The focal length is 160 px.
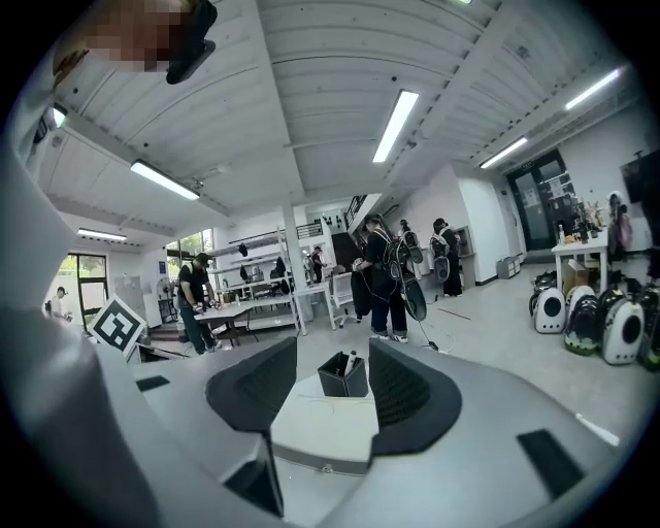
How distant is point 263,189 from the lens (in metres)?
2.871

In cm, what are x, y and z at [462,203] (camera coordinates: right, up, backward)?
(282.3, 128.1, -268.3)

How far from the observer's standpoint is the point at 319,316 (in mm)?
3342

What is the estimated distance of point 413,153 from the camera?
2224 millimetres

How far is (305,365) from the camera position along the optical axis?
1566mm

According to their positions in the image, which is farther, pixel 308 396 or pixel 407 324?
pixel 407 324

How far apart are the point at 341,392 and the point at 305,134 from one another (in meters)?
2.571

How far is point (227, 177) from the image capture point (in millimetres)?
2169

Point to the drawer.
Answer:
[305, 455]

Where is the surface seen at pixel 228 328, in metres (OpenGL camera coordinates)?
(-1.690, -1.070, -2.122)

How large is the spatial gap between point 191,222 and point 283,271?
2.834 m

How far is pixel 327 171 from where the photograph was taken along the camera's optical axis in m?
2.809

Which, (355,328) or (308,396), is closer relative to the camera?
(308,396)

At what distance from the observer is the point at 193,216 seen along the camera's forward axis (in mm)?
2785

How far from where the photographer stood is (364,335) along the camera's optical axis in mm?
2043

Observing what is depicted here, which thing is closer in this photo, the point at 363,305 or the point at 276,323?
the point at 363,305

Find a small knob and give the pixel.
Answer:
(326, 468)

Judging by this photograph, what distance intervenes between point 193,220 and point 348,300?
402.0 cm

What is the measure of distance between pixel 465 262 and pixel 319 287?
3.041 m
